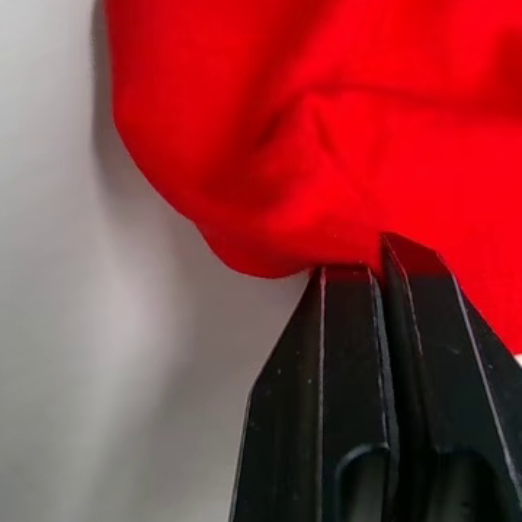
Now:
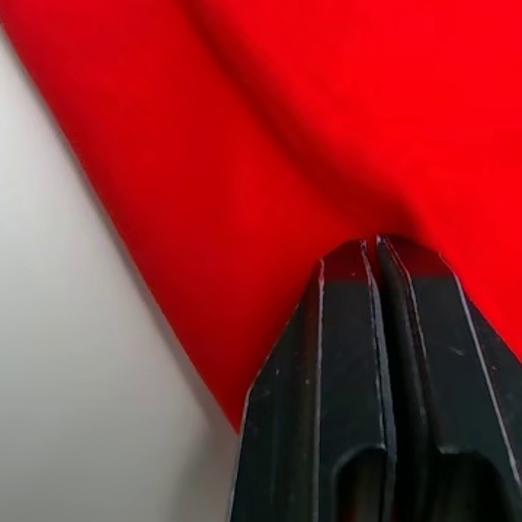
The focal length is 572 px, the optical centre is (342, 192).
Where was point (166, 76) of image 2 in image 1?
out of view
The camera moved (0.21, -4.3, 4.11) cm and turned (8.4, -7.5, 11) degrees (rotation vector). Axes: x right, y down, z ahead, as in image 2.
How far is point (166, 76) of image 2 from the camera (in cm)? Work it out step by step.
Match in image 1: out of view, so can't triangulate
Estimated depth ≈ 11.6 cm
